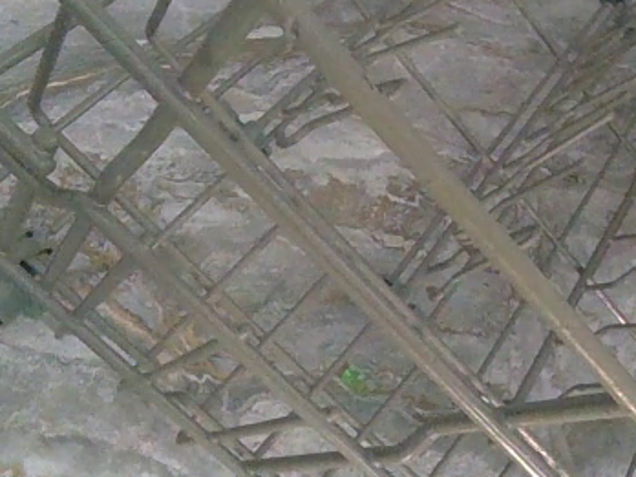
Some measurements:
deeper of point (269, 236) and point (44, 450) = point (269, 236)
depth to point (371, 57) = 413 mm
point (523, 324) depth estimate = 420 mm
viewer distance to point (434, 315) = 391 mm
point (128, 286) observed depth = 326 mm
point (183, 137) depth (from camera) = 360 mm
